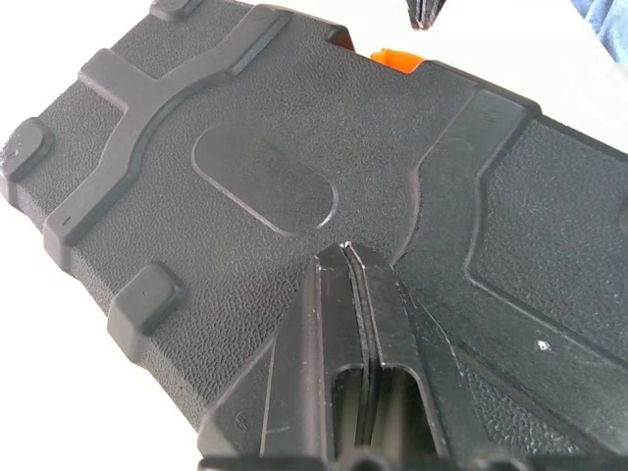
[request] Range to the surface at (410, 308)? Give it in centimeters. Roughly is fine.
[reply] The surface at (410, 308) sits about 7 centimetres away.
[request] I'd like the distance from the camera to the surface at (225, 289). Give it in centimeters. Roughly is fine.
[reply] Roughly 11 centimetres.
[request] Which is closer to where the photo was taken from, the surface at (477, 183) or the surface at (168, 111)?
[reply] Pretty sure it's the surface at (477, 183).
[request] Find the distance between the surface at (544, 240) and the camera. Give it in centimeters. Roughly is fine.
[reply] Close to 10 centimetres.
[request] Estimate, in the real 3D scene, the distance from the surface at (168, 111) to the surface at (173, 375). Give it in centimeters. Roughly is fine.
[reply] About 10 centimetres, straight-line.
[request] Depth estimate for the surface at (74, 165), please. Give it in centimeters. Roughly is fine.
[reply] Looks like 15 centimetres.
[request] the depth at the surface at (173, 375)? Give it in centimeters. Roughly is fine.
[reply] Close to 11 centimetres.
